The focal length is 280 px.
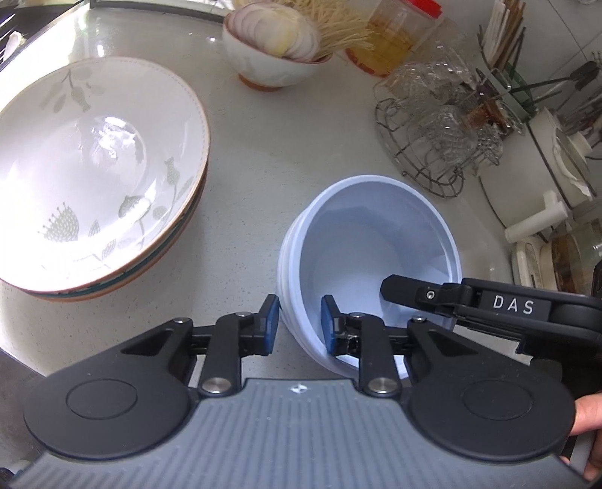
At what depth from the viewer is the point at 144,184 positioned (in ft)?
0.531

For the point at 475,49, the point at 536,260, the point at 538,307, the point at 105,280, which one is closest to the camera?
the point at 538,307

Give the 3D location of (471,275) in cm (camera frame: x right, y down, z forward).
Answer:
(21.2, 4.9, 30.3)

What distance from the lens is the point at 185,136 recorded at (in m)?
0.166

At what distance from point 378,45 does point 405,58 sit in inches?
2.07

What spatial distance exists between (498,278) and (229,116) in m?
0.400

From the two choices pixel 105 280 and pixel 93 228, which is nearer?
pixel 105 280

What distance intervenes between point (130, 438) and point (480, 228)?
0.430 m

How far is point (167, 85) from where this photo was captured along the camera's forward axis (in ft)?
0.547

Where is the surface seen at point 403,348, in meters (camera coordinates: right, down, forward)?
(0.038, 0.041, 0.094)

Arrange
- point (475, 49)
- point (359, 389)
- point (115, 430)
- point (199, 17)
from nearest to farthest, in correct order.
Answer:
1. point (115, 430)
2. point (359, 389)
3. point (199, 17)
4. point (475, 49)

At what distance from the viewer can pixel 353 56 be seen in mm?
375

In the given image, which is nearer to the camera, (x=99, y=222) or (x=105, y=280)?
(x=105, y=280)

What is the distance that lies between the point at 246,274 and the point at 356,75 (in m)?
0.336

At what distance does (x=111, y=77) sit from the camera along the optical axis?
15.7 cm

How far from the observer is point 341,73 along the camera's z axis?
13.69 inches

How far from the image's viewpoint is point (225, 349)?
3.03 inches

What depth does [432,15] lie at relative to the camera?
0.283m

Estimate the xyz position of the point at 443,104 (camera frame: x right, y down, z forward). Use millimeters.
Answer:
(150, -139, 245)

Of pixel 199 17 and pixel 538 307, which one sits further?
pixel 199 17

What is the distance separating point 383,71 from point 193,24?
297 millimetres

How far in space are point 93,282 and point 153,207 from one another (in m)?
0.062

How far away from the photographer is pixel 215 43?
275 mm
